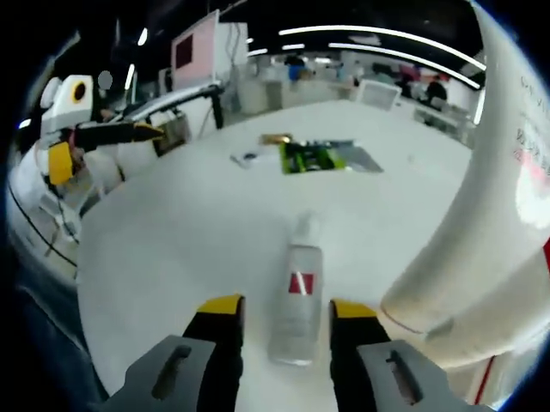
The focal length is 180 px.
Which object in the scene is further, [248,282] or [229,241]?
[229,241]

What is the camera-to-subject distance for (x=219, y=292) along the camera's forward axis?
13.2 cm

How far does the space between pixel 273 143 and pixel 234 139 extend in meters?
0.101

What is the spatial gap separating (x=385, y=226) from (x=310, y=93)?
102.12 inches

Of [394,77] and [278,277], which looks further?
[394,77]

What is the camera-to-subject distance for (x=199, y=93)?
0.370 metres

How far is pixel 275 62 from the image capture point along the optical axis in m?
2.865

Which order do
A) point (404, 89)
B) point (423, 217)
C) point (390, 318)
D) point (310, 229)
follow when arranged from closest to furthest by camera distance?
1. point (390, 318)
2. point (310, 229)
3. point (423, 217)
4. point (404, 89)

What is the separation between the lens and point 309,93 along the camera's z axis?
2.129 meters

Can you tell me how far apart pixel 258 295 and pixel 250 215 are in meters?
0.090

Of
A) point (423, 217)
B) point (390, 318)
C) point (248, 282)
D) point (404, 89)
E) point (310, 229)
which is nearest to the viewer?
point (390, 318)

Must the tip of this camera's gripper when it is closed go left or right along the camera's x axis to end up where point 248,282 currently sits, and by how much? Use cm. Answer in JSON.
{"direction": "left", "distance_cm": 4.2}

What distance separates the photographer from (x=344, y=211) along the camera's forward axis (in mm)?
196

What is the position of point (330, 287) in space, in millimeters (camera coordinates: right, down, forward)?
(35, 58, 134)

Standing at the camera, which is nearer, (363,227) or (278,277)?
(278,277)

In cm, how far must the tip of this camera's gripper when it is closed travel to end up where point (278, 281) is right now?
2.1

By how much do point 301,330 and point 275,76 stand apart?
3229mm

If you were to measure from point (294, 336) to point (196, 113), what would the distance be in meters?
1.805

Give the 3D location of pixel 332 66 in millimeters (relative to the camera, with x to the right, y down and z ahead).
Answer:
(937, -3050, 2745)

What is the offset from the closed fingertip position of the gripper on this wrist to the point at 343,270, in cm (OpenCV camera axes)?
(3.7, -0.8, 1.6)

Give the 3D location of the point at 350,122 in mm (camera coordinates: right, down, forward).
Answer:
(186, -270, 461)

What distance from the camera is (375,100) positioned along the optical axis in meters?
1.251

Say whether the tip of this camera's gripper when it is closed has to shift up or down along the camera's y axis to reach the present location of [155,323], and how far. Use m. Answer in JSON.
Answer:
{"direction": "down", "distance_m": 0.036}

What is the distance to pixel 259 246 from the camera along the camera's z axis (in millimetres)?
164

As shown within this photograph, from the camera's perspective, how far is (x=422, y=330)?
6.8cm

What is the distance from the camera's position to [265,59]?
9.280ft

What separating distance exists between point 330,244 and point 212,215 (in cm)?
13.1
